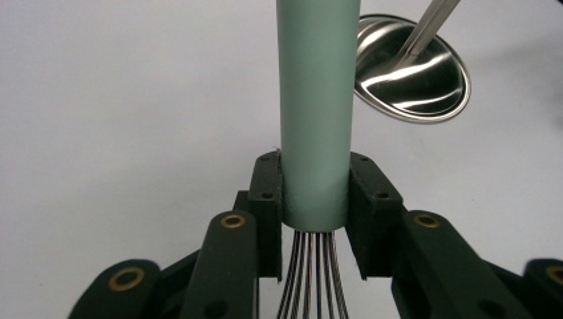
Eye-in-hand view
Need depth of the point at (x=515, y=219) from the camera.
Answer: 23.6cm
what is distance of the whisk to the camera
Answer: 8.0cm
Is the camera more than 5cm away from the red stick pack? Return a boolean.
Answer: I don't see the red stick pack anywhere in the frame.
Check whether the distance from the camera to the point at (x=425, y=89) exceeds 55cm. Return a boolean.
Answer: False
